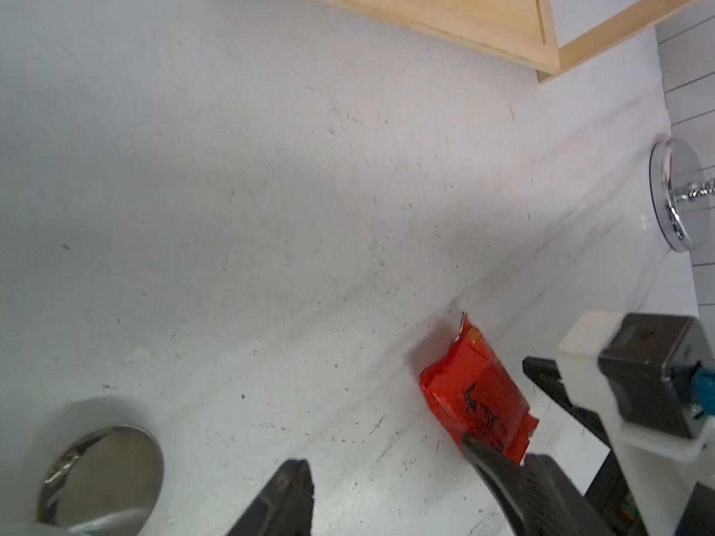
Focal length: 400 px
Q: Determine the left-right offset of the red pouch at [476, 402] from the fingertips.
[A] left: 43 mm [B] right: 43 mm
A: [B]
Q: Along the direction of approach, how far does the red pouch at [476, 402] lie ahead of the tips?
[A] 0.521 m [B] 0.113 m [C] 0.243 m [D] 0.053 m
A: [B]
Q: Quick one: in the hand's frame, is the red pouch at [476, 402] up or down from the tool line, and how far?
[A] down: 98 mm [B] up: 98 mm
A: [A]
